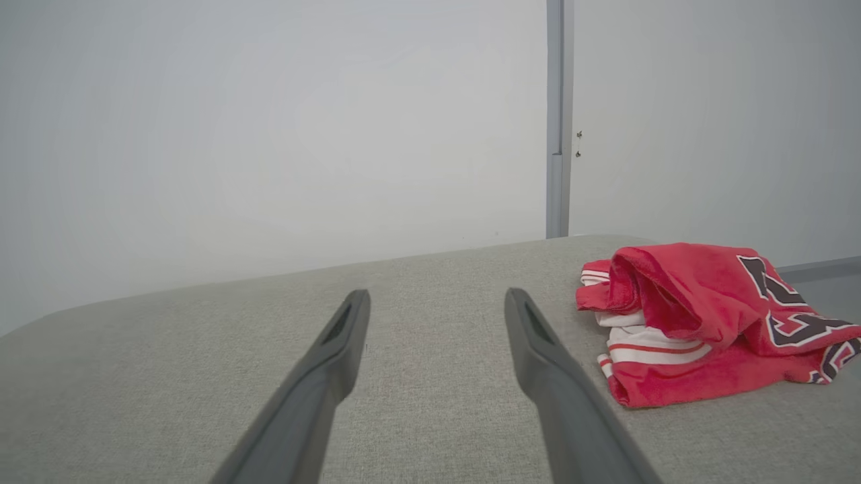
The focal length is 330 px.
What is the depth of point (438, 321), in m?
0.339
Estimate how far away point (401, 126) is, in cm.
60.7
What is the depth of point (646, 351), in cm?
24.3
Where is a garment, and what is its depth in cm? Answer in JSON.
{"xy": [693, 316], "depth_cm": 22.1}
